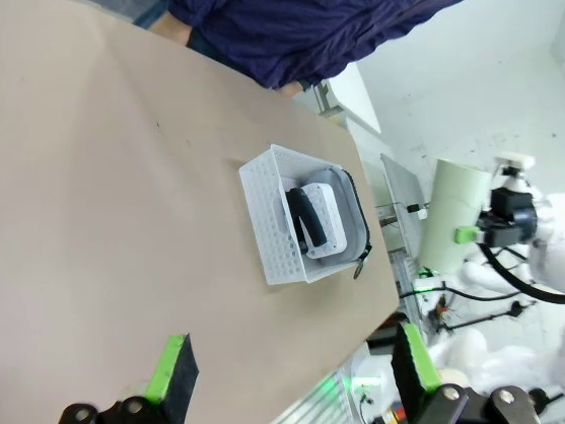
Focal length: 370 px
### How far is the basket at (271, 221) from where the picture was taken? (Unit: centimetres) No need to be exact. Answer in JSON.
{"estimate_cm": 55}

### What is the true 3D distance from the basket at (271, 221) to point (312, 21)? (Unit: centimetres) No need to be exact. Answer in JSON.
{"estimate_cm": 38}

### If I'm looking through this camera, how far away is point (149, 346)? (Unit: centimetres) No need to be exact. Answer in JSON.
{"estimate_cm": 35}

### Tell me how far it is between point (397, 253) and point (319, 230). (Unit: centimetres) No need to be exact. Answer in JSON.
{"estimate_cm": 175}

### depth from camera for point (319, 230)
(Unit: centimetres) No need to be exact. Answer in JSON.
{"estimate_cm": 63}

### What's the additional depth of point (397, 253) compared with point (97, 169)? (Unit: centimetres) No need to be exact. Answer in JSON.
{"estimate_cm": 189}

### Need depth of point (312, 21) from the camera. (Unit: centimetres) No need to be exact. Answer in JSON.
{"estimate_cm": 62}

